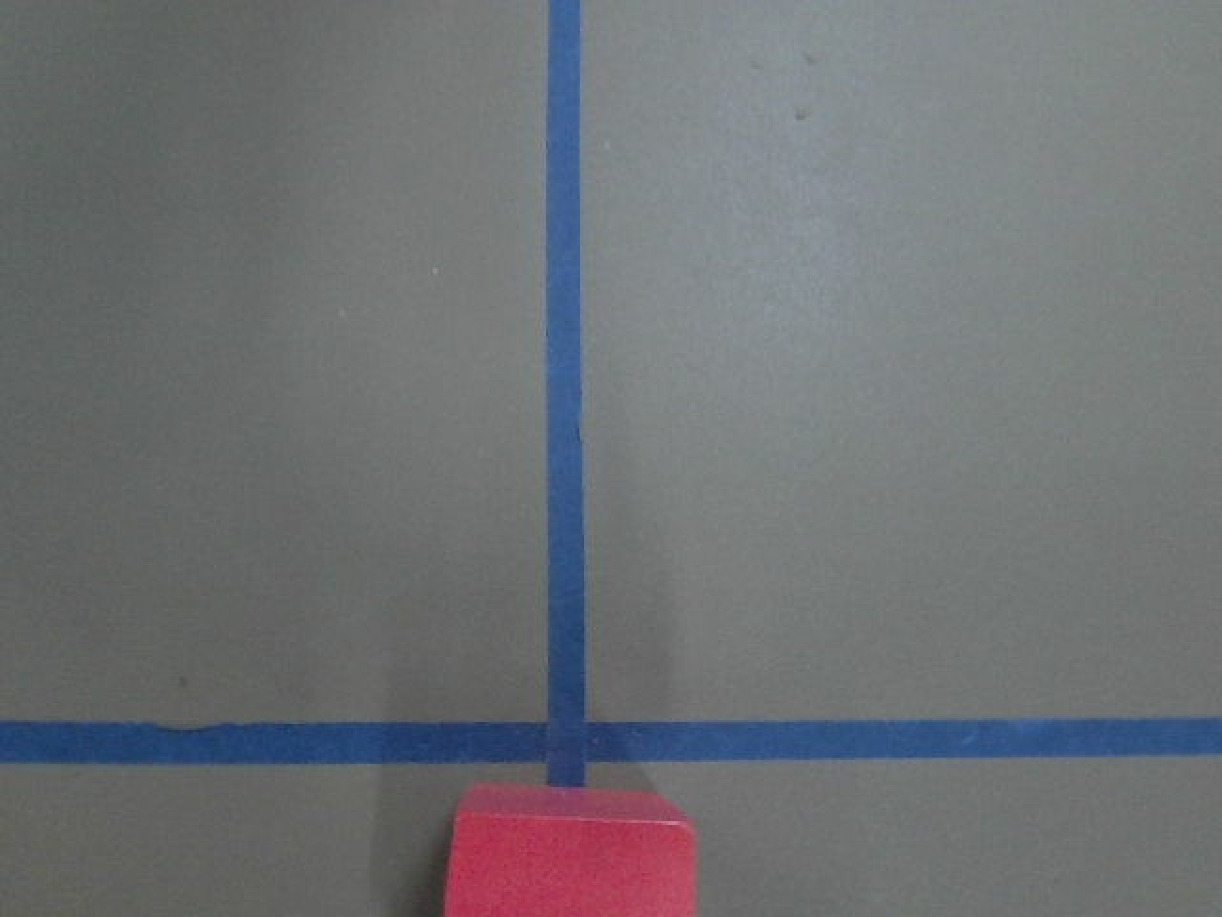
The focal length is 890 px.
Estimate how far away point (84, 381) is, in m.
0.239
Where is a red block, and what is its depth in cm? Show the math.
Position in the image: (537, 851)
Edge pixels: (451, 851), (694, 851)
Size in the image = 694 − 451 = 243 px
Actual size ≈ 4.9 cm
Depth = focal length × actual size / size in the image = 890 × 4.9 / 243 = 17.9 cm
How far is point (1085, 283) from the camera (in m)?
0.275
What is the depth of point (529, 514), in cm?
24.3
